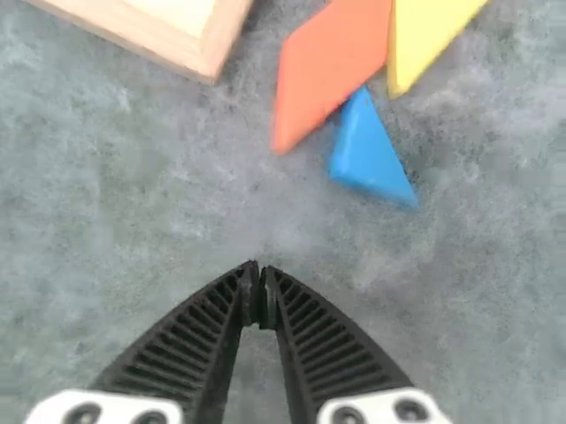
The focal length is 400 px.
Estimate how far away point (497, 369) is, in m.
0.155
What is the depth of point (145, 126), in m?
0.122
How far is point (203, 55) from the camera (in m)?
0.120
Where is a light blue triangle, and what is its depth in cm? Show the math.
Pixel: (363, 155)
Edges: (329, 173), (392, 144)
Span in pixels = √((392 − 329)² + (173 − 144)²) = 69 px
Physical span ≈ 2.4 cm
Depth = focal length × physical span ÷ span in pixels = 400 × 2.4 ÷ 69 = 13.9 cm
